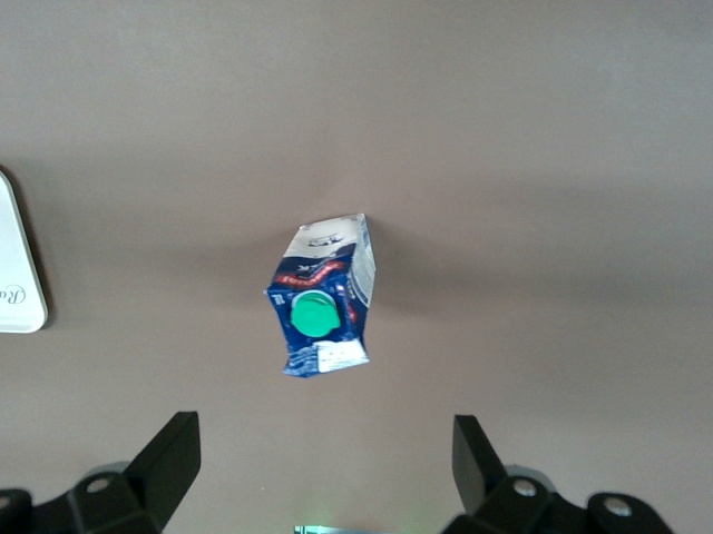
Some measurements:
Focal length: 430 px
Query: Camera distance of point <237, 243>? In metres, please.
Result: 0.501
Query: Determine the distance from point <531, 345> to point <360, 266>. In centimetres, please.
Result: 26.1
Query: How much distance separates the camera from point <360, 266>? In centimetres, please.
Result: 40.7
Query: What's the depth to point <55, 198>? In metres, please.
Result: 0.494
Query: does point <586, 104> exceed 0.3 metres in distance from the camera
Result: yes
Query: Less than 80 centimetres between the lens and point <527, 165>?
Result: yes
